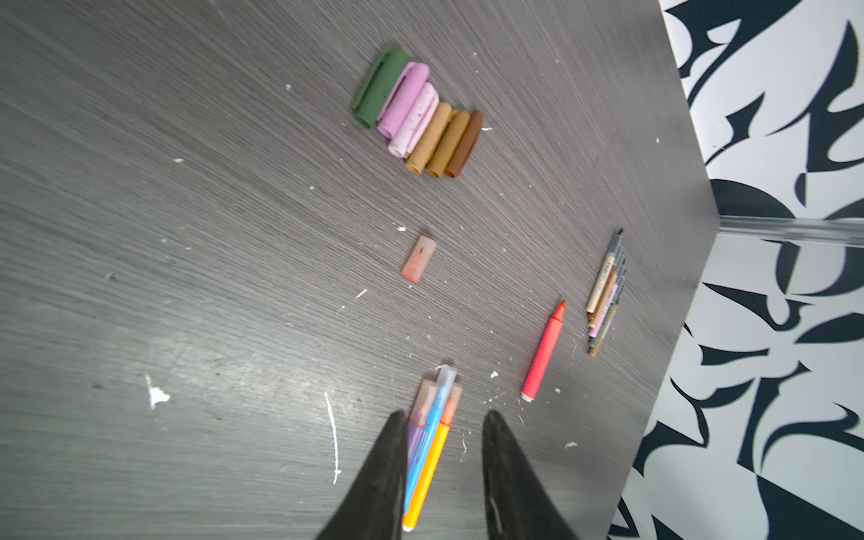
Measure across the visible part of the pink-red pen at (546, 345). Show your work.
Real span ~ 12.2 cm
Endpoints: (526, 400), (564, 300)
Span in pixels = sqrt((564 - 526)**2 + (400 - 300)**2) = 107 px
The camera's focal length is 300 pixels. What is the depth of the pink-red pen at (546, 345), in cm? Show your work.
Depth = focal length * real span / span in pixels = 300 * 12.2 / 107 = 34.2 cm
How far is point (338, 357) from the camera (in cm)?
23.1
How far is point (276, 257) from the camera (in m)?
0.197
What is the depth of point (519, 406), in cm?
36.9
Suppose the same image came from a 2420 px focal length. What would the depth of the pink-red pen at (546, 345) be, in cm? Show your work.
Depth = focal length * real span / span in pixels = 2420 * 12.2 / 107 = 275.9 cm
